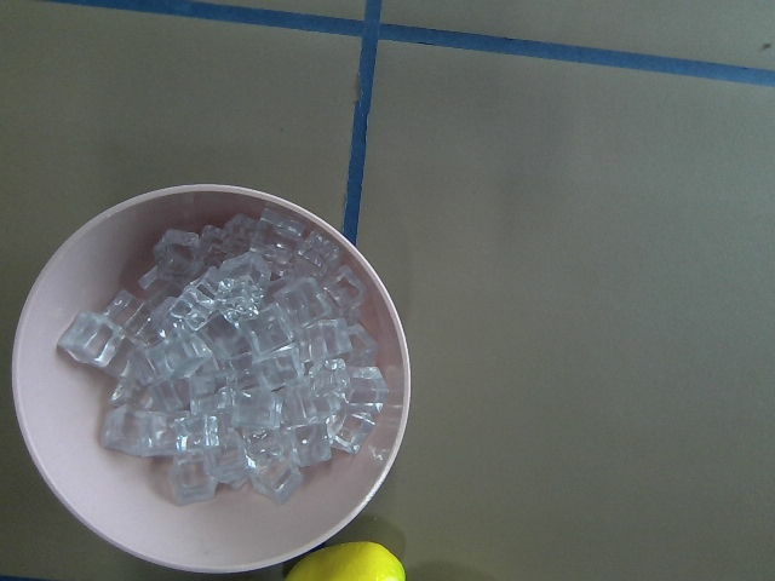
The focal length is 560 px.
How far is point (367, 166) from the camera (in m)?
0.371
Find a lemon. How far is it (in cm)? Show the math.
Pixel: (365, 559)
Edges: (299, 561), (399, 561)
Span in the image = 399 - 299 = 100 px
Actual span ≈ 6.6 cm
Distance = focal length * actual span / span in the image = 560 * 6.6 / 100 = 37.0 cm
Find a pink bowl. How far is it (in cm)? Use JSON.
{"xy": [237, 531], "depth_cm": 32.1}
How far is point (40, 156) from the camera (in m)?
0.366
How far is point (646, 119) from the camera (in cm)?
37.1
